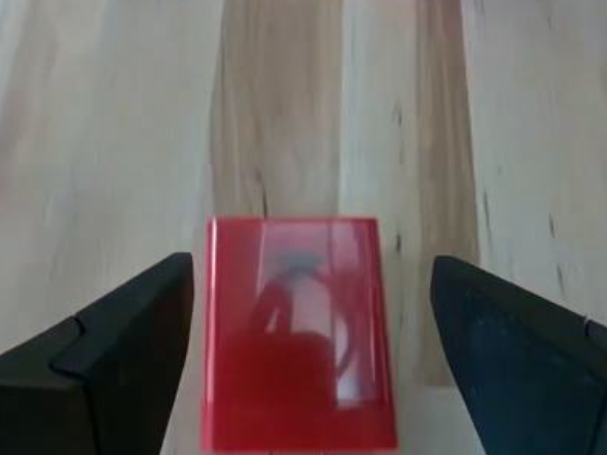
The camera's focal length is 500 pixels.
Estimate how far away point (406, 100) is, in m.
0.172
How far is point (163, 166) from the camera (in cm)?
16.2
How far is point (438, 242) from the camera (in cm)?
15.5
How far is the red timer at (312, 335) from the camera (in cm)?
12.1
